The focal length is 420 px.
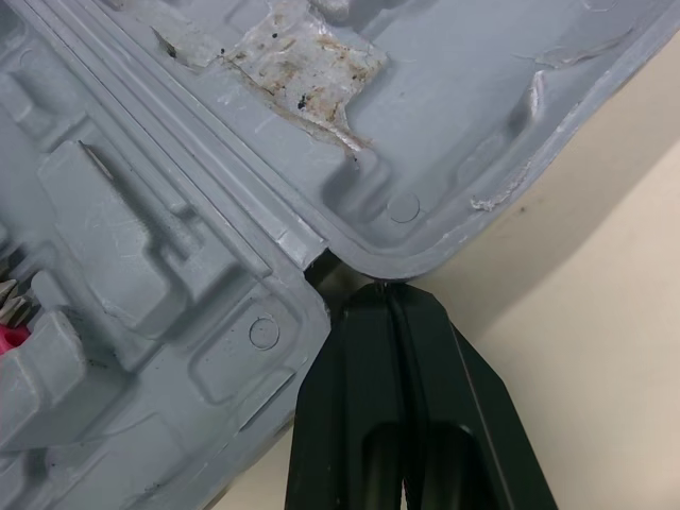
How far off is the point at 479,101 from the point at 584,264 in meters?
0.047

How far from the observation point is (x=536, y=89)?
9.0 centimetres

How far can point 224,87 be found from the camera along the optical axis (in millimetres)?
110

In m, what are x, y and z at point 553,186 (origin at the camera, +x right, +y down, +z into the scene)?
(0.052, -0.017, 0.102)

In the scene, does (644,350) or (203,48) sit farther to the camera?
(203,48)

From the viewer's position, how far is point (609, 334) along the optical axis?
0.300 ft

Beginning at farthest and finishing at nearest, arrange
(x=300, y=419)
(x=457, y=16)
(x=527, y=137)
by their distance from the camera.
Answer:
(x=457, y=16), (x=527, y=137), (x=300, y=419)

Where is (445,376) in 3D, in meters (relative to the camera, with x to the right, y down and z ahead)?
(0.016, 0.018, 0.064)

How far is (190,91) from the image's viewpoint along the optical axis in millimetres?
111

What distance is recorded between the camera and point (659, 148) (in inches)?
3.91

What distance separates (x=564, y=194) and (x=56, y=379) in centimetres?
13.0

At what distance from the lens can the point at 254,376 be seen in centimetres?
10.2

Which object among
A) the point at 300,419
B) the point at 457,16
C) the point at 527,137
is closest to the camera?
the point at 300,419

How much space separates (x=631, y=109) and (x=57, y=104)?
171mm

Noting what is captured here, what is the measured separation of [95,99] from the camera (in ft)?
0.394

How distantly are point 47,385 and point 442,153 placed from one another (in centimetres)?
11.1

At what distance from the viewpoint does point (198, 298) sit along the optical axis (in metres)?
0.101

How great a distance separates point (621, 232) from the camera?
96 millimetres

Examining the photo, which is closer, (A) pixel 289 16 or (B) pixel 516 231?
(B) pixel 516 231

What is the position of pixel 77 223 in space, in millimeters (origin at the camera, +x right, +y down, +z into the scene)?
(-69, -9, 108)

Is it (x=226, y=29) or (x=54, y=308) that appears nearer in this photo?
(x=54, y=308)

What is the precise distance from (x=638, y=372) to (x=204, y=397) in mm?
99

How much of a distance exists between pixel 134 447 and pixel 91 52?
0.366 ft
